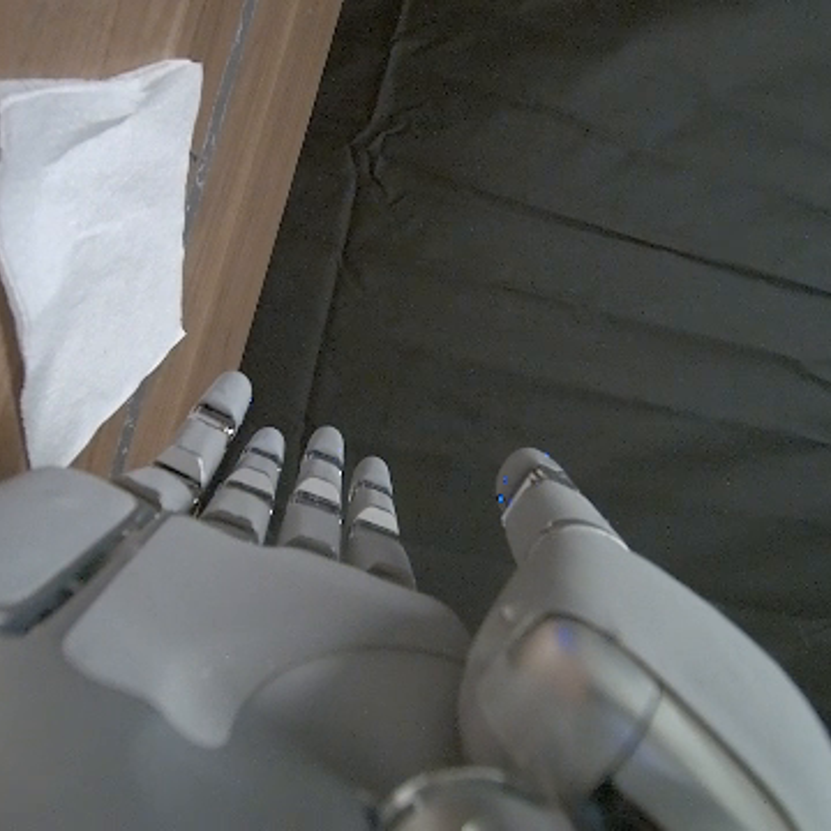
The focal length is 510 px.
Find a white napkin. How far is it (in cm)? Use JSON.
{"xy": [88, 139], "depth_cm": 19.6}
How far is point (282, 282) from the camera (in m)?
0.583
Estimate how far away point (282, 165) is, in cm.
51.8
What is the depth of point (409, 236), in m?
0.591
